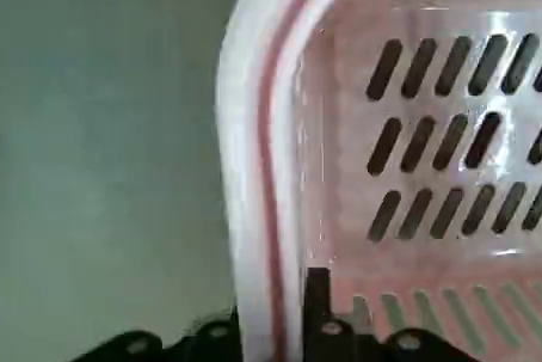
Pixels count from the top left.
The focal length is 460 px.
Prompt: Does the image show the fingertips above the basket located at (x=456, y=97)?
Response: No.

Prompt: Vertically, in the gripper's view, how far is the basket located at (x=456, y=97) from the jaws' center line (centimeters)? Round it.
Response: Up by 6 centimetres.

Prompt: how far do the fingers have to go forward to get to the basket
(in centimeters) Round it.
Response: 11 centimetres.

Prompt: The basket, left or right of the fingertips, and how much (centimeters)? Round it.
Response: Right by 9 centimetres.

